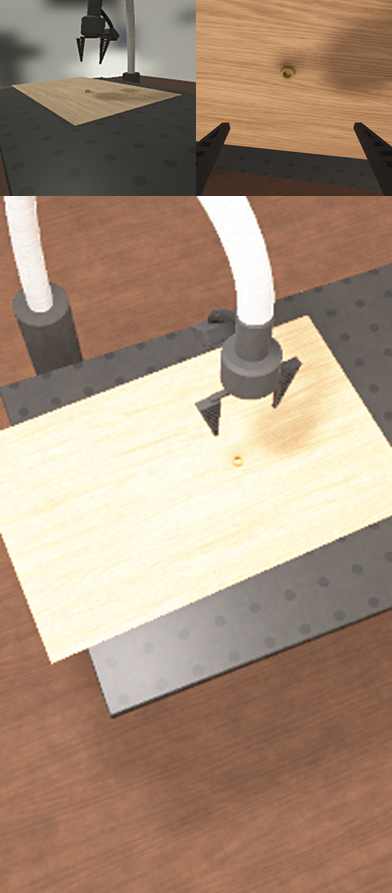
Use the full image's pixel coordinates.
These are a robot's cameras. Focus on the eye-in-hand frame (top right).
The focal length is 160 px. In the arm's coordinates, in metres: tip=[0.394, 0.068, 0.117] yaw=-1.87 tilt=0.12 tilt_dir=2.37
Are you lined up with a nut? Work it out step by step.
Nut: pixel (286, 76)
Going straight down, the gripper lands at: (296, 65)
Gap right in the picture ≈ -0.013 m
Gap up in the picture ≈ -0.012 m
Picture right, in the arm's axes = (cos(yaw), sin(yaw)) = (cos(-1.87), sin(-1.87)) = (-0.295, -0.956)
Picture up, in the arm's axes = (-sin(yaw), cos(yaw)) = (0.956, -0.295)
Move = gap right · picture right + gap up · picture up = -0.013 · (-0.295, -0.956) + (-0.012) · (0.956, -0.295) = (-0.008, 0.016) m
Goal = tip + move = (0.394, 0.068) + (-0.008, 0.016) = (0.386, 0.084) m
Length of the move = √((-0.008)² + 0.016²) = 0.018 m
Lined up (within 0.02 m)? 0.018 < 0.02, so yes
